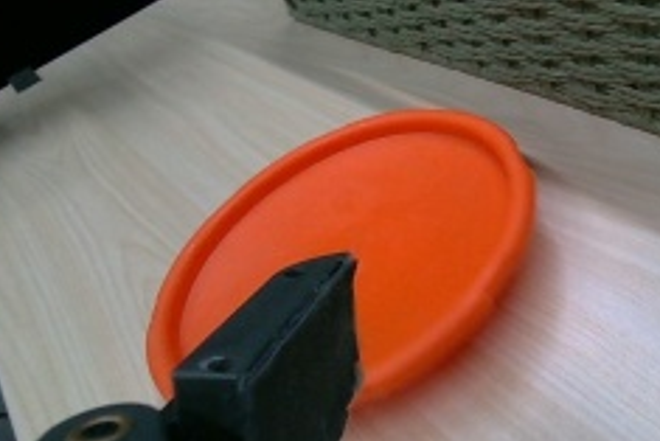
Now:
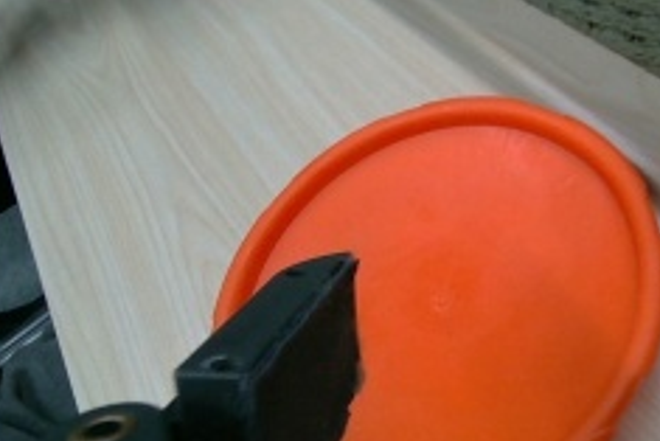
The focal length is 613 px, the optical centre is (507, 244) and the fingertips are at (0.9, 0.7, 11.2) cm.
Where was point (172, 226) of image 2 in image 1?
[116, 258]
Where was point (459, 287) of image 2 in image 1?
[375, 258]
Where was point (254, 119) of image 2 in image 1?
[197, 171]
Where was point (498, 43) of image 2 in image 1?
[408, 91]
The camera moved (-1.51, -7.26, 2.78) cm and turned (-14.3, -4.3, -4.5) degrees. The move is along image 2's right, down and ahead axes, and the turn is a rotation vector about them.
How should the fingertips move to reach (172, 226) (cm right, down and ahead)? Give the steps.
Same point in image 1: (116, 258)
Lens distortion: small
Corrected for the turn = (116, 258) rotated by (14.3, 4.3, 4.5) degrees = (173, 76)
Shift in y = 76 - 226 = -150 px
Pixels from centre = 76 - 244 = -168 px
Depth = (focal length * move down - pixels from centre * move ahead) / shift = (613 * (-7.26) - (-168) * 2.78) / (-150) = (-4450.38 - (-467.04)) / (-150) = -3983.34 / (-150) = 26.6 cm
Right of the camera = (x - centre x) * depth / focal length = (172 - 507) * 26.6 / 613 = -14.5 cm
Down from the camera = (y - centre y) * depth / focal length = (226 - 244) * 26.6 / 613 = -0.8 cm
Offset = (right, down, depth) - fingertips = (-14.5, -0.8, 26.6) - (0.9, 0.7, 11.2) = (-15.4, -1.5, 15.4) cm
Between the fingers? no
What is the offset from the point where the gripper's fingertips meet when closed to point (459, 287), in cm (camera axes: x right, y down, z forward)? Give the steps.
Same point in image 1: (375, 258)
Lens distortion: small
Corrected for the turn = (375, 258) rotated by (14.3, 4.3, 4.5) degrees = (425, 95)
Shift in y = 95 - 287 = -192 px
Pixels from centre = 95 - 244 = -149 px
Depth = (focal length * move down - pixels from centre * move ahead) / shift = (613 * (-7.26) - (-149) * 2.78) / (-192) = (-4450.38 - (-414.22)) / (-192) = -4036.16 / (-192) = 21.0 cm
Right of the camera = (x - centre x) * depth / focal length = (459 - 507) * 21.0 / 613 = -1.6 cm
Down from the camera = (y - centre y) * depth / focal length = (287 - 244) * 21.0 / 613 = 1.5 cm
Offset = (right, down, depth) - fingertips = (-1.6, 1.5, 21.0) - (0.9, 0.7, 11.2) = (-2.5, 0.8, 9.8) cm
Between the fingers? no
